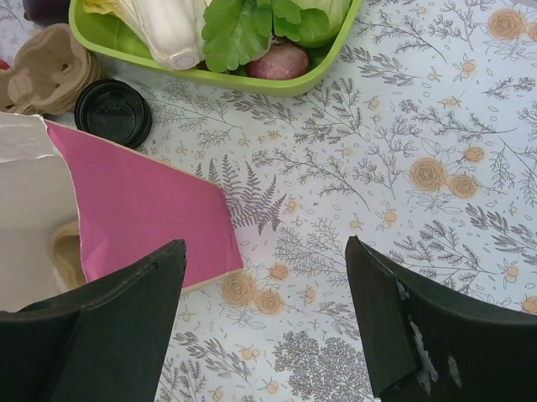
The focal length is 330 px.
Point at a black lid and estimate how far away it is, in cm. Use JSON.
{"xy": [112, 112], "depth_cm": 44.3}
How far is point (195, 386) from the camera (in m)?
0.405
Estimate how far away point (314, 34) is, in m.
0.292
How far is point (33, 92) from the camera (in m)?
0.436
